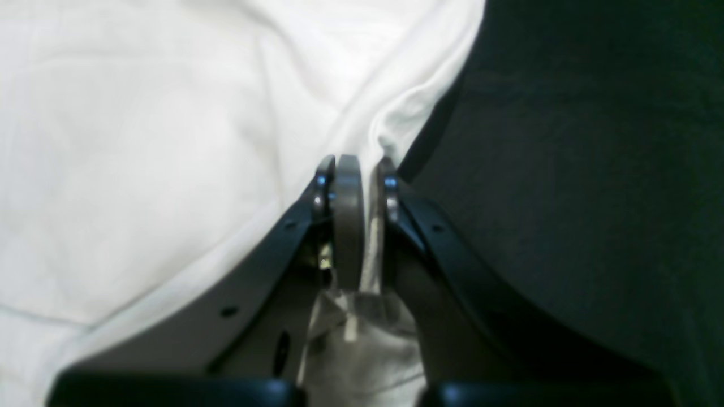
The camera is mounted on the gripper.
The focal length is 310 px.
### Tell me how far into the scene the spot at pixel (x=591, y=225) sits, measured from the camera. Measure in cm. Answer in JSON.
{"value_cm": 16.5}

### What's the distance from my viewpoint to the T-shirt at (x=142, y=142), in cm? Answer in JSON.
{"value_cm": 18.3}

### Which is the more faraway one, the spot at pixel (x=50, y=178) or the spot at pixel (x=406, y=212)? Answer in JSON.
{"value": "spot at pixel (x=50, y=178)"}

